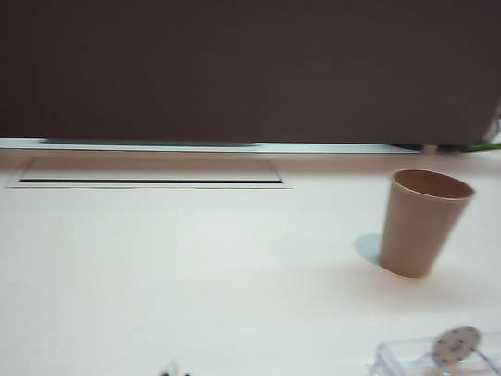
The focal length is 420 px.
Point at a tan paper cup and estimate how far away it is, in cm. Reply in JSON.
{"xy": [428, 201], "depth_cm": 37.6}
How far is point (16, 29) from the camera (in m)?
0.583
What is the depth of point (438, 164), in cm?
73.5
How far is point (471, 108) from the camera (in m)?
0.733
